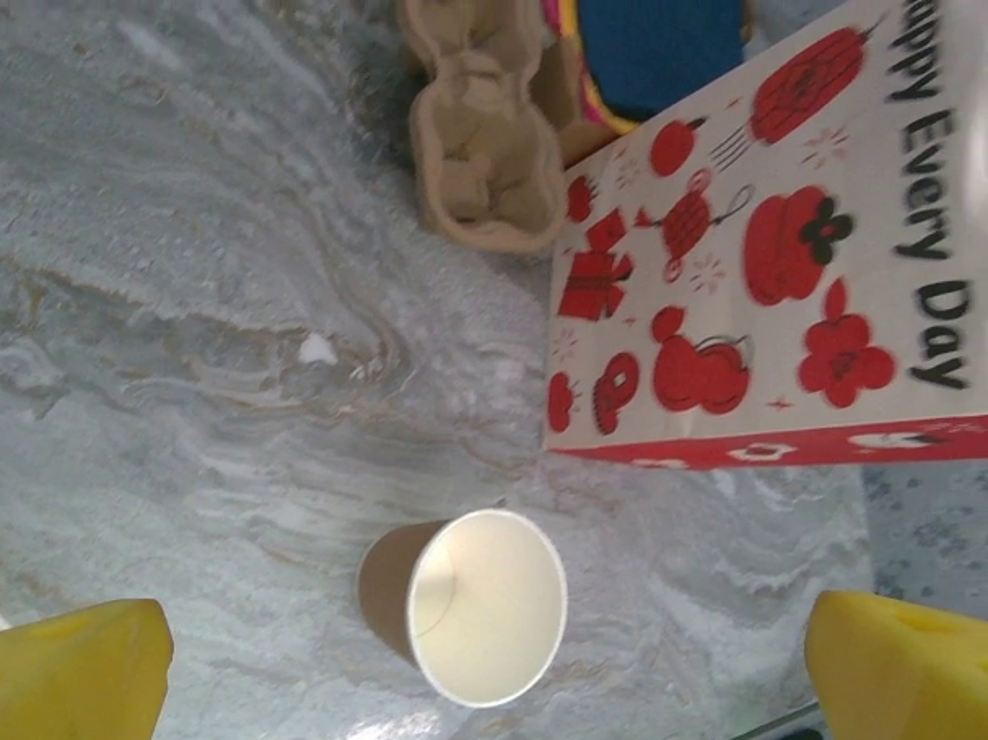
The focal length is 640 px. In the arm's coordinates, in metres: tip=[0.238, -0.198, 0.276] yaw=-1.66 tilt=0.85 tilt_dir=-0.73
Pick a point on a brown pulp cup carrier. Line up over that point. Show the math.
Brown pulp cup carrier: pixel (490, 179)
Going straight down, the gripper lands at: (177, 555)
Gap right in the picture ≈ 0.171 m
Gap up in the picture ≈ 0.244 m
Picture right, in the arm's axes = (cos(yaw), sin(yaw)) = (cos(-1.66), sin(-1.66)) = (-0.089, -0.996)
Picture up, in the arm's axes = (-sin(yaw), cos(yaw)) = (0.996, -0.089)
Move = gap right × picture right + gap up × picture up = 0.171 × (-0.089, -0.996) + 0.244 × (0.996, -0.089) = (0.228, -0.192) m
New position = tip + move = (0.238, -0.198) + (0.228, -0.192) = (0.466, -0.390) m
Length of the move = √(0.228² + (-0.192)²) = 0.298 m
Lined up before the move (within 0.02 m)? 0.298 ≥ 0.02, so no
